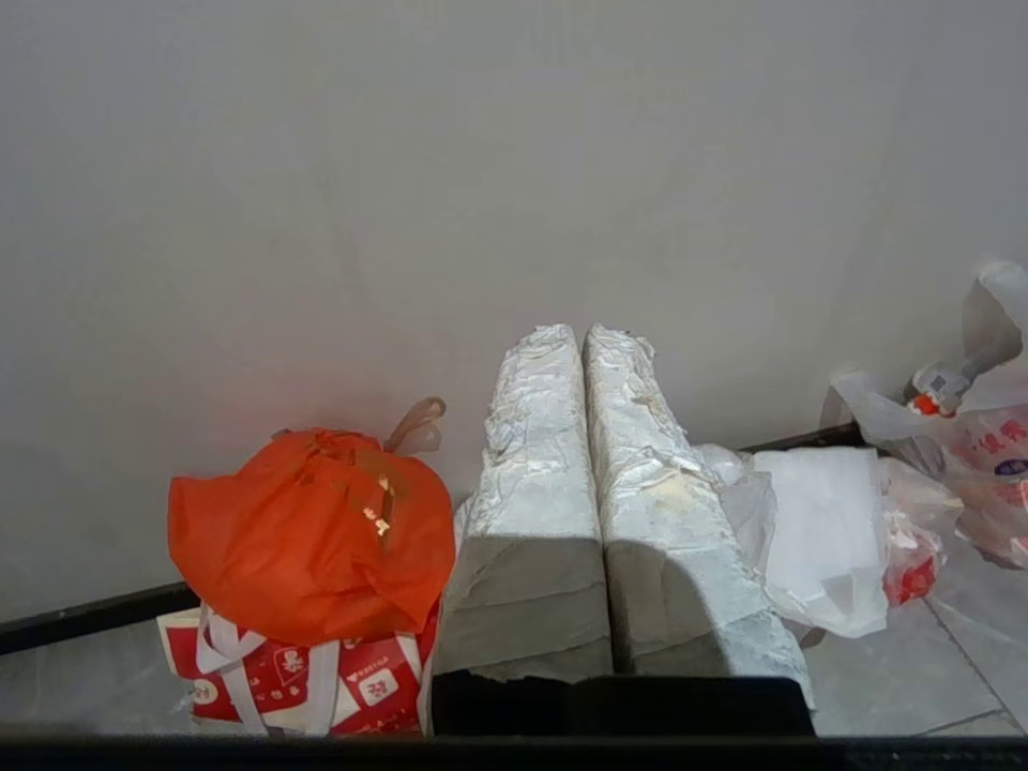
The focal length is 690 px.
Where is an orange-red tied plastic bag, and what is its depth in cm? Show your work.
Position in the image: (308, 537)
Edge pixels: (170, 546), (449, 512)
Apparent size = sqrt((449 - 170)**2 + (546 - 512)**2) = 281 px
Actual size ~ 24.1 cm
Depth = focal length * actual size / apparent size = 690 * 24.1 / 281 = 59.2 cm
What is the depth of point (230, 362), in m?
0.642
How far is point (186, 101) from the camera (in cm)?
48.6
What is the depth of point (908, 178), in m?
0.696
